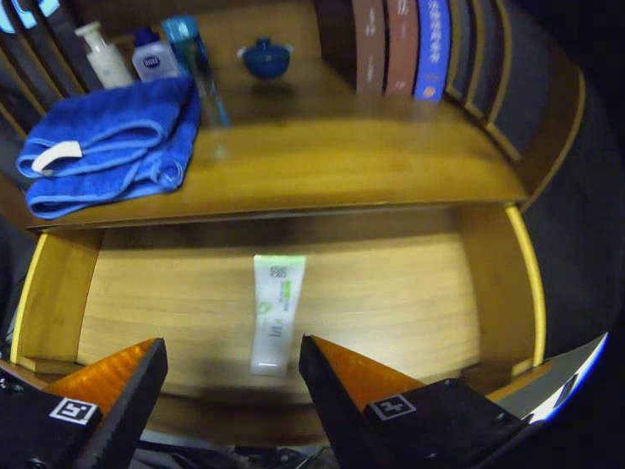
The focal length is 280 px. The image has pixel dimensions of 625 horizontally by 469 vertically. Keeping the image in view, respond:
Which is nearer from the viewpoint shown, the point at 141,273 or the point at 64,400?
the point at 64,400

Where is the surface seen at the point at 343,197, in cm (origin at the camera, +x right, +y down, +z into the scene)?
(2.6, -3.4, 22.3)

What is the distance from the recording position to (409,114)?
289mm

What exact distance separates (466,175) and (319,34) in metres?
0.339

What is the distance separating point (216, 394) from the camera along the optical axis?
0.225m

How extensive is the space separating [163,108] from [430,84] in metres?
0.318

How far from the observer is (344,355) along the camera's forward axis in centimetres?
11.9

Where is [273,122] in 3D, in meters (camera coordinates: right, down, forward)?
(-0.035, -0.138, 0.275)

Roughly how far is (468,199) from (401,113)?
0.141 meters

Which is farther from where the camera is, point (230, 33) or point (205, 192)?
point (230, 33)

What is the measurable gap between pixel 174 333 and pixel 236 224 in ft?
0.532

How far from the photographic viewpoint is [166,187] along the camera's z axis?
213mm

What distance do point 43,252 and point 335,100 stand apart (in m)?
0.396

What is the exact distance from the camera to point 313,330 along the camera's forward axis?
26.6 centimetres

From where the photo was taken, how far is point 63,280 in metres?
0.217

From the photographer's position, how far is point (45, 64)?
15.7 cm

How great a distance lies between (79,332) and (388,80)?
0.530 metres

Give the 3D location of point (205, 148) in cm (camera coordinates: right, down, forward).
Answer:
(-10.3, -10.1, 25.3)

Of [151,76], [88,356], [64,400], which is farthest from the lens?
[151,76]

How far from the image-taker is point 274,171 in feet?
0.778

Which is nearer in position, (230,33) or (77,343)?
(77,343)

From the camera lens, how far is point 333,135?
265mm

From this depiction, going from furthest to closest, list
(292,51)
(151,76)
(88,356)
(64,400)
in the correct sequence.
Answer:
1. (292,51)
2. (151,76)
3. (88,356)
4. (64,400)
